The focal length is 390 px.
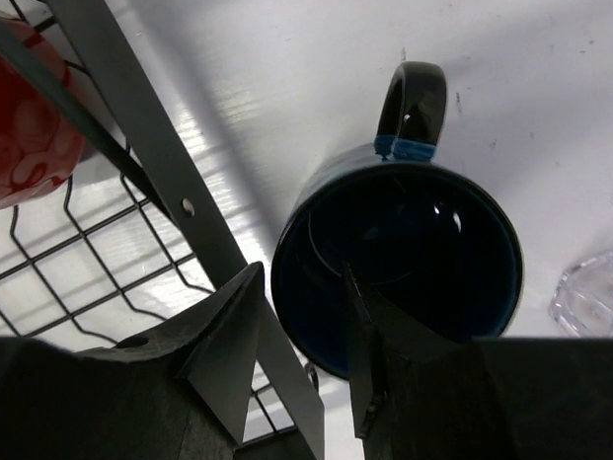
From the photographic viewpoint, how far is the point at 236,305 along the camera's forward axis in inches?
4.07

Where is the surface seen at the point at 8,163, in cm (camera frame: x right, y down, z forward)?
(-11.5, -2.6, 15.0)

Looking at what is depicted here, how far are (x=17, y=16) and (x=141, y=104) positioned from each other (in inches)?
3.31

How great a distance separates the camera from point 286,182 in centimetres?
21.4

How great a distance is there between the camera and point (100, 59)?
5.68 inches

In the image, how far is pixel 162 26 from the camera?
192mm

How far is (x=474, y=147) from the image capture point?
0.665ft

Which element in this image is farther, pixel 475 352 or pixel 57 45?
pixel 57 45

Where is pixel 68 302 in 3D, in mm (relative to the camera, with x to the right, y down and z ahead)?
(-149, 45, 244)

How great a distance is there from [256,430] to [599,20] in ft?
0.989

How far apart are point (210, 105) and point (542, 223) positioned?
193 millimetres

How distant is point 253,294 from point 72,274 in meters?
0.166

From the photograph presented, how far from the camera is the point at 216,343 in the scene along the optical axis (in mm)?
84

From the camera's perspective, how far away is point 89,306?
8.90 inches

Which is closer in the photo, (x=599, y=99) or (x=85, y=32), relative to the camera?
(x=85, y=32)

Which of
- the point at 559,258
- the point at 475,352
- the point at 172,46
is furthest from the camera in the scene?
the point at 559,258

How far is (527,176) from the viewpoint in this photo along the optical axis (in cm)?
20.6

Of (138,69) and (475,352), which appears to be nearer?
(475,352)

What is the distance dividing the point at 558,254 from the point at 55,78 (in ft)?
0.829

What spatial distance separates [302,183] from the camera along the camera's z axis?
0.214 metres

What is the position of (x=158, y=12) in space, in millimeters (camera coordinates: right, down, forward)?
(-73, -108, 190)

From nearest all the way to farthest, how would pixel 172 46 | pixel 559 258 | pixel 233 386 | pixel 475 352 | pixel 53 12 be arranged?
pixel 475 352, pixel 233 386, pixel 53 12, pixel 172 46, pixel 559 258

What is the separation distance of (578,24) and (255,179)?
0.586 feet
